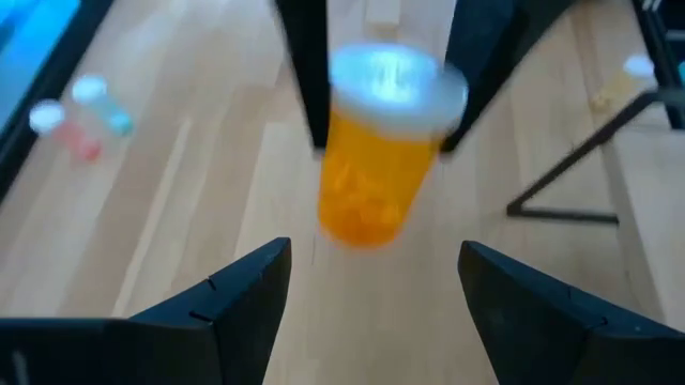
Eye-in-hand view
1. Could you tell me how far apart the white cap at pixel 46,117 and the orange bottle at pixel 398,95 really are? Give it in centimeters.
They're about 37.9 centimeters apart.
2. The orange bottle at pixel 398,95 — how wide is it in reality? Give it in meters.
My estimate is 0.037 meters.
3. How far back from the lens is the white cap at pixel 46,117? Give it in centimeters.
Maybe 32.8 centimeters.
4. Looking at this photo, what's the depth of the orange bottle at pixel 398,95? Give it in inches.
Depth: 4.0 inches.
